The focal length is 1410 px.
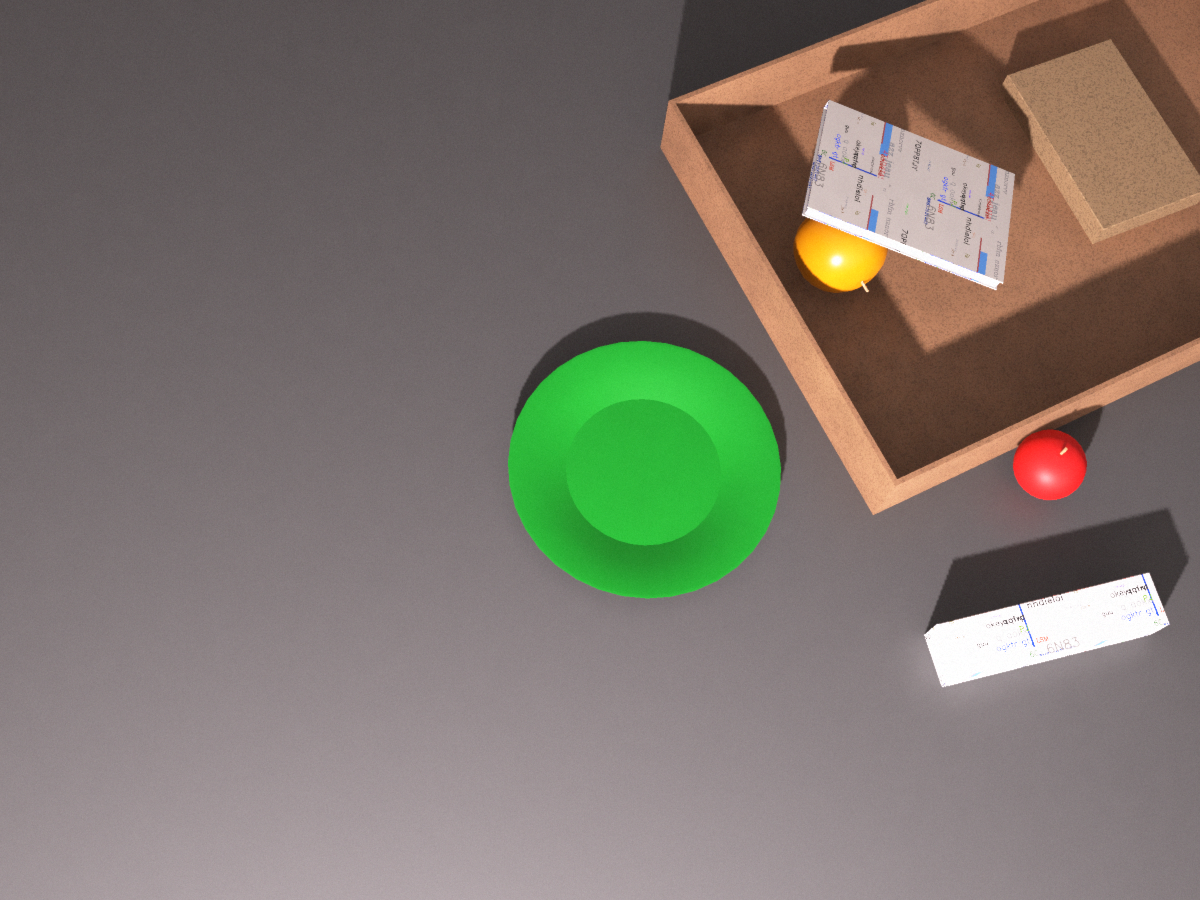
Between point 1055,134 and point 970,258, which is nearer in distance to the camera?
point 970,258

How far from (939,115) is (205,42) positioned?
0.701 metres

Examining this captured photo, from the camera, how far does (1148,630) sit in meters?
1.153

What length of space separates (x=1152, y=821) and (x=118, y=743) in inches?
32.30

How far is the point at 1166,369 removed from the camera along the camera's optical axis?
1239mm

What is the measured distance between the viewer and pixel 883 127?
1252mm

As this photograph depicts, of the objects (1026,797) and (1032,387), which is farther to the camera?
(1032,387)

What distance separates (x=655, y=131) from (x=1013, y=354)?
38.9 cm

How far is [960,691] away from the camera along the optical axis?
1158mm

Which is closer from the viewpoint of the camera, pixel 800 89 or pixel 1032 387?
pixel 1032 387

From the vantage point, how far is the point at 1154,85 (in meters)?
1.379

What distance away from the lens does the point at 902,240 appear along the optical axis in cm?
120.0

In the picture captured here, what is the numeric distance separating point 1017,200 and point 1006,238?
0.107m

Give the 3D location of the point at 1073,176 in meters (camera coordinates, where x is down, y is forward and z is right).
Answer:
(-0.252, 1.305, 0.437)

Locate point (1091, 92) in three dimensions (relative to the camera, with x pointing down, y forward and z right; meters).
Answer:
(-0.339, 1.339, 0.465)

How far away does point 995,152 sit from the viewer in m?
1.341

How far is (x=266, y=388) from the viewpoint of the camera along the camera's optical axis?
1217 millimetres

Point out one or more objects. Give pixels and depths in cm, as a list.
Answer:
- box (1045, 629): 114.0 cm
- book (910, 195): 122.5 cm
